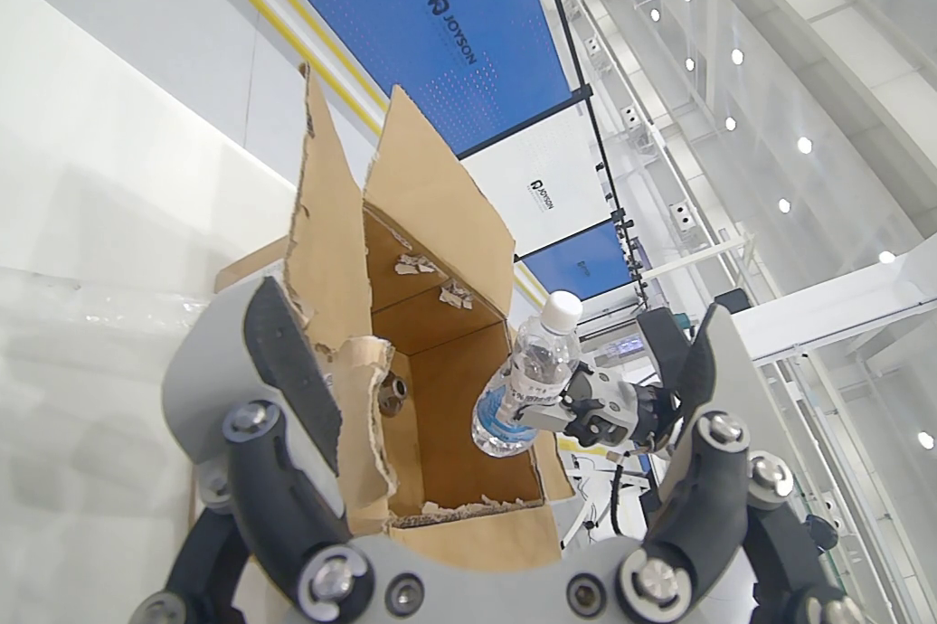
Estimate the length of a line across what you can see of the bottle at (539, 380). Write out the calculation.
Physical size ≈ 5.2 cm
Edges: (507, 361), (560, 392)
Apparent size = √((560 − 507)² + (392 − 361)²) = 61 px
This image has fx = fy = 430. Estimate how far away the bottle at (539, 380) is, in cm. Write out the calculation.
Depth = focal length × physical size / apparent size = 430 × 5.2 / 61 = 36.7 cm
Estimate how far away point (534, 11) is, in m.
2.090
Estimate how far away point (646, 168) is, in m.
8.408
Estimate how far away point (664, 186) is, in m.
8.298
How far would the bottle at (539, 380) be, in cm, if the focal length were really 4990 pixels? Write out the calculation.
Depth = focal length × physical size / apparent size = 4990 × 5.2 / 61 = 425.4 cm
